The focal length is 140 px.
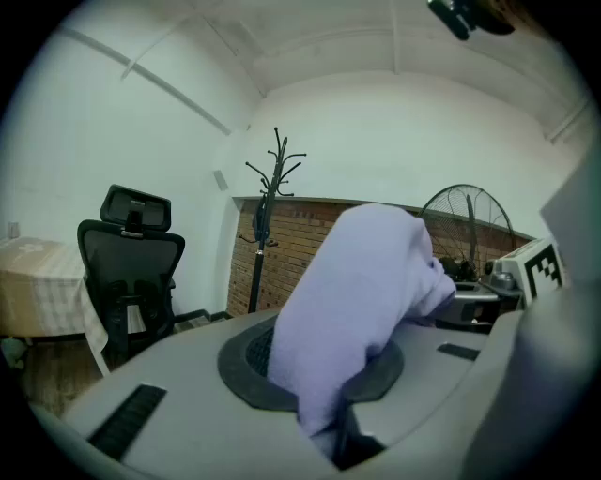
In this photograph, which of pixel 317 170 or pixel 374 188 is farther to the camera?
pixel 317 170

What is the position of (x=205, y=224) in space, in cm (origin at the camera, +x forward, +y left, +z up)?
(125.9, 97.2, 14.7)

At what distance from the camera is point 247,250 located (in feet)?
4.544

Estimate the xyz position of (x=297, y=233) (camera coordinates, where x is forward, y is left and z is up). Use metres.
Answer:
(1.188, 0.040, 0.044)

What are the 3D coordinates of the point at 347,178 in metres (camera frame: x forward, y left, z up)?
(0.918, -0.319, 0.423)

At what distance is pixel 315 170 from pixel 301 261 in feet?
2.392

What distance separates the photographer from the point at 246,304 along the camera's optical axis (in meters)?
1.335

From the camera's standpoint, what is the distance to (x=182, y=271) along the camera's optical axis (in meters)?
1.112

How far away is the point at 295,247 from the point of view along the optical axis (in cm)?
118.2

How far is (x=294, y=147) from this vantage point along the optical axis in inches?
43.87

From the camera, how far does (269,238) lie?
4.237 ft

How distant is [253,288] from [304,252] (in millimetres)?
504

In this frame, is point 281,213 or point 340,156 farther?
point 281,213

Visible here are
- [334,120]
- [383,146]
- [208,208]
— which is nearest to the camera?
[383,146]

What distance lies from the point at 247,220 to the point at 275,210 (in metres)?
0.360

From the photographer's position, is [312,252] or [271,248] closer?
[312,252]

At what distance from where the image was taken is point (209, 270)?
1.306 m

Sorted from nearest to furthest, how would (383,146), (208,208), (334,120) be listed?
(383,146)
(334,120)
(208,208)

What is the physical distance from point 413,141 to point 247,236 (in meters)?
1.668

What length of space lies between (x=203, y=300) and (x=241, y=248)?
2.471 feet

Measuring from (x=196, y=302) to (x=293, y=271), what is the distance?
114.8 cm

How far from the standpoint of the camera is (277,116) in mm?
1245

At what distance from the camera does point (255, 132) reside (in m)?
1.335
